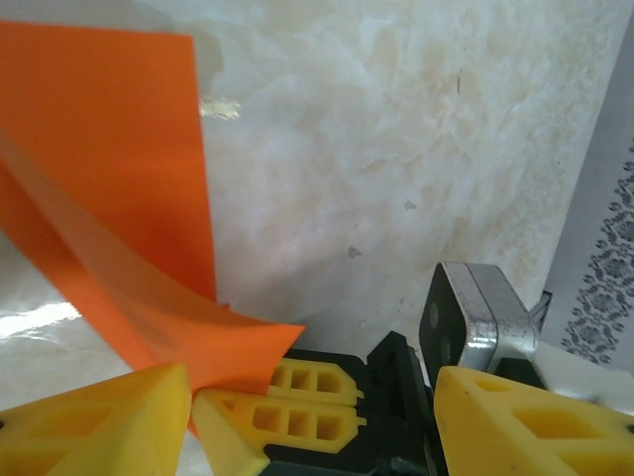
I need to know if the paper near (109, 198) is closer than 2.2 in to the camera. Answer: nope
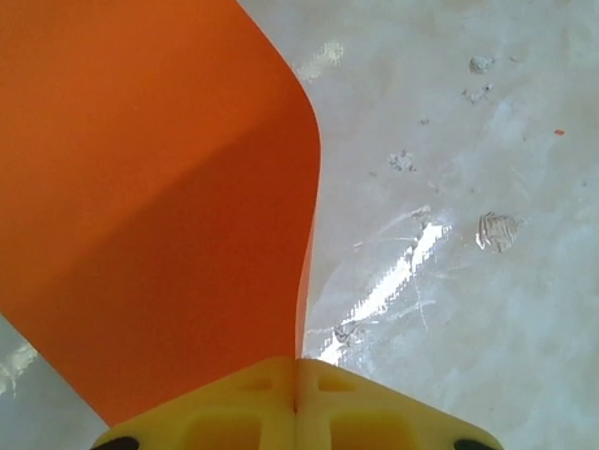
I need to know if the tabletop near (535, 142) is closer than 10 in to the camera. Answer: yep
